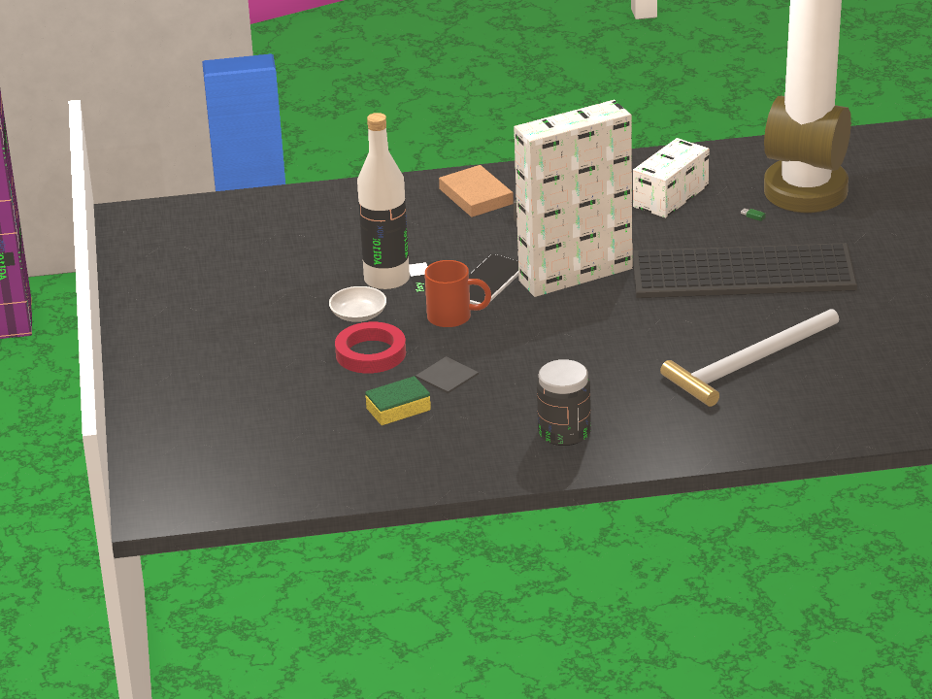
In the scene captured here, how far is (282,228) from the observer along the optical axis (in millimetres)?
4747

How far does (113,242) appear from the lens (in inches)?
186.25

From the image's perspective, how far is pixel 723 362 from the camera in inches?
169.61

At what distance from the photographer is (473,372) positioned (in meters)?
4.350

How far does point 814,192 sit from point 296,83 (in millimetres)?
2569

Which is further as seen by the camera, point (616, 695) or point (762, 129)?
point (762, 129)

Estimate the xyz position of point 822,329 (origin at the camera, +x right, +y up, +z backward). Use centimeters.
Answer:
(56.7, 3.2, -440.9)

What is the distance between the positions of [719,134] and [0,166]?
1.826m

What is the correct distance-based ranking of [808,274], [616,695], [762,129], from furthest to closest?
1. [762,129]
2. [616,695]
3. [808,274]

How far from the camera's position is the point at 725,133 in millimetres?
6728

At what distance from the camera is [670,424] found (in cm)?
421.8

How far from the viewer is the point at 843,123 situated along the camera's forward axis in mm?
4684

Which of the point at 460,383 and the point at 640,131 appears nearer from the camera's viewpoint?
the point at 460,383

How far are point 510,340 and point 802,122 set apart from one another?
25.90 inches

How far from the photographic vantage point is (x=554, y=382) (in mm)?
4128

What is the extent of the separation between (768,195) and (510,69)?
7.787 feet

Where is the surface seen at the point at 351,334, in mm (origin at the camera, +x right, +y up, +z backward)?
(-182, 24, -4421)

